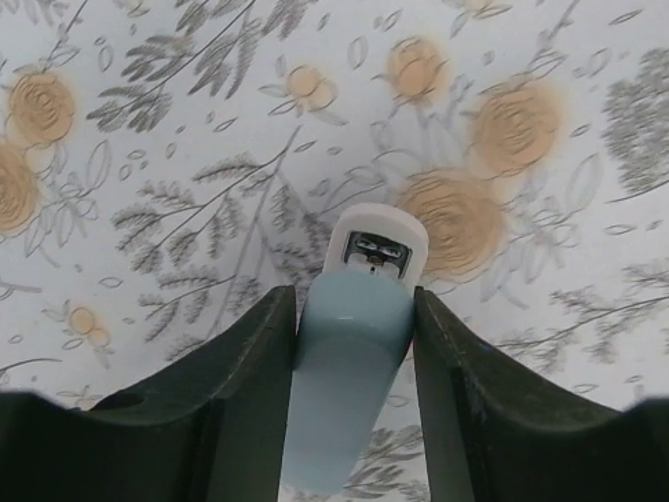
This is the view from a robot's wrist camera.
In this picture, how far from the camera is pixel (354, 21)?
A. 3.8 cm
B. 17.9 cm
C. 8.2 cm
B.
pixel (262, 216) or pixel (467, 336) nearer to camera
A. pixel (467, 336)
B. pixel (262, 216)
A.
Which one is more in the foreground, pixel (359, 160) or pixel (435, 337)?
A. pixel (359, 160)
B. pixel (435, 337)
B.
